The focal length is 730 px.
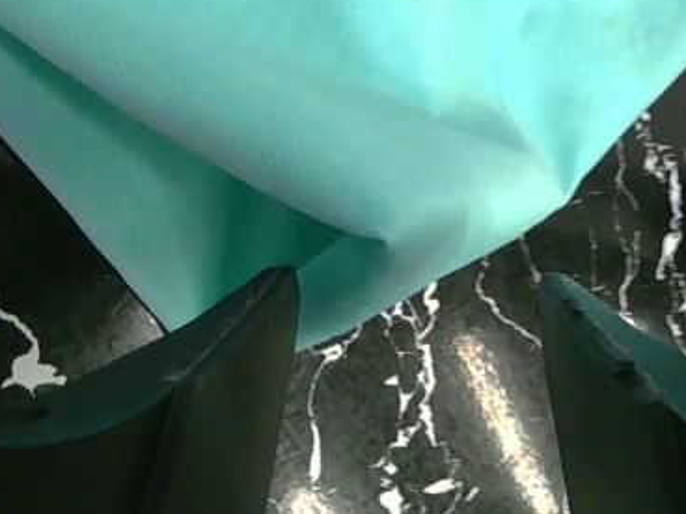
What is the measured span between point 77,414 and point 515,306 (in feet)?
0.633

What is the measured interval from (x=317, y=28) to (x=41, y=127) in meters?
0.066

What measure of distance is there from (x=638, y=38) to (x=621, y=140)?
4.7 centimetres

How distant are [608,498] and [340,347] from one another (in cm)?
12.4

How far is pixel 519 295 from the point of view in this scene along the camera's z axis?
254mm

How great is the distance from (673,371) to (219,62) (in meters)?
0.101

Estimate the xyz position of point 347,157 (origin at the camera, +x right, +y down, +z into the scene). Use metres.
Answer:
(0.001, -0.019, 0.139)

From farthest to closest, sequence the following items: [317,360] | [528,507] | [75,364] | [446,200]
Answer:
[528,507]
[317,360]
[75,364]
[446,200]

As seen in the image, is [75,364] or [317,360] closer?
[75,364]

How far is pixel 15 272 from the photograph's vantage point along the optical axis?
0.545 ft

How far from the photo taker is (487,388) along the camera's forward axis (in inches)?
9.99

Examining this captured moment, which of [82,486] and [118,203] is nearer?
[82,486]

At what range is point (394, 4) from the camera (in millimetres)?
186

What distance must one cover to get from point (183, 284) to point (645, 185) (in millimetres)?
194

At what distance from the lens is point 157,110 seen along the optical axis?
5.59 inches

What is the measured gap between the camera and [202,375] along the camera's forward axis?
0.316ft

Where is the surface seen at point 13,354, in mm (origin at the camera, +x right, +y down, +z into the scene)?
(-71, 21, 170)

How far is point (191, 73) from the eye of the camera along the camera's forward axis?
0.466ft

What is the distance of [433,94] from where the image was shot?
195 mm

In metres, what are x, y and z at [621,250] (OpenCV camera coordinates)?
(0.112, -0.002, 0.282)

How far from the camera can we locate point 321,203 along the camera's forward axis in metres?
0.139

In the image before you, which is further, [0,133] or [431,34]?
[431,34]

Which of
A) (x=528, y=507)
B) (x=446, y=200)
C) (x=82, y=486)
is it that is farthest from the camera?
(x=528, y=507)
